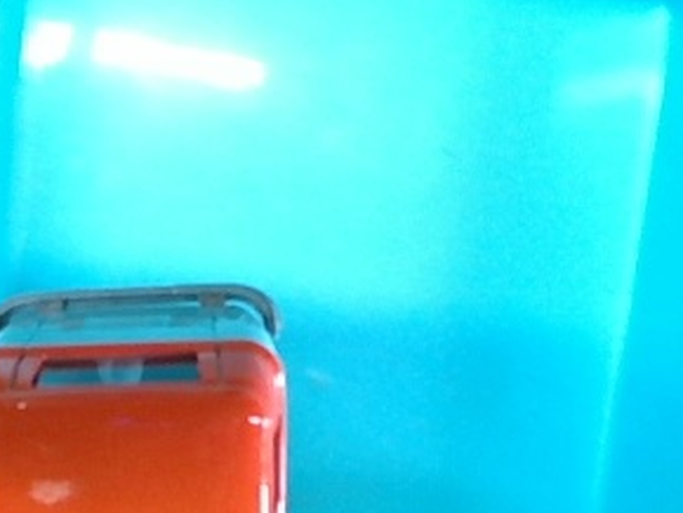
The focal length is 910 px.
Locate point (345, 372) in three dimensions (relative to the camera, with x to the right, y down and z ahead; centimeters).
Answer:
(0.0, 4.1, 32.2)

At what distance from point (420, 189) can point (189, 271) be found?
0.084 metres

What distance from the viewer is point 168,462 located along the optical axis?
12.1cm

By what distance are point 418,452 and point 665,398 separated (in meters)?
0.083

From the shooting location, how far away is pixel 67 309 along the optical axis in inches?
5.81

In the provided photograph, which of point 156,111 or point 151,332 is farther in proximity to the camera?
point 156,111

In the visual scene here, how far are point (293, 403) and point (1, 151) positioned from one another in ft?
0.428

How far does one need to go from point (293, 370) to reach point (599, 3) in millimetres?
165

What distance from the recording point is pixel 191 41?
11.82 inches

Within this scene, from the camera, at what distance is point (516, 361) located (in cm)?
33.5

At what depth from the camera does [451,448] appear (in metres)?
0.332

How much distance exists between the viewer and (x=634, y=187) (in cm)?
33.9

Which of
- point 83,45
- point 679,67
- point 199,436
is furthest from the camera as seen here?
point 679,67

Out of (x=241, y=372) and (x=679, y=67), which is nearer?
(x=241, y=372)

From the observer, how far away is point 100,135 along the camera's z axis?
0.296 m

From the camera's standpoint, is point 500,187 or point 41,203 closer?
point 41,203

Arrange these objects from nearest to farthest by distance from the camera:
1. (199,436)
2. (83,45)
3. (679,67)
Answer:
(199,436)
(83,45)
(679,67)

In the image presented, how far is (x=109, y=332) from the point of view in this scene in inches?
5.31

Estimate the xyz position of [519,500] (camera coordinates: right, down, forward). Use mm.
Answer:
(62, 88, 340)

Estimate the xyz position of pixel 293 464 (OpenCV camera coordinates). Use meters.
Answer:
(-0.018, 0.073, 0.320)

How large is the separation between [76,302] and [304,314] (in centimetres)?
16.7

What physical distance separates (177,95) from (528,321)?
0.480ft

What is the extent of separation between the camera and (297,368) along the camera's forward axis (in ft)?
1.043
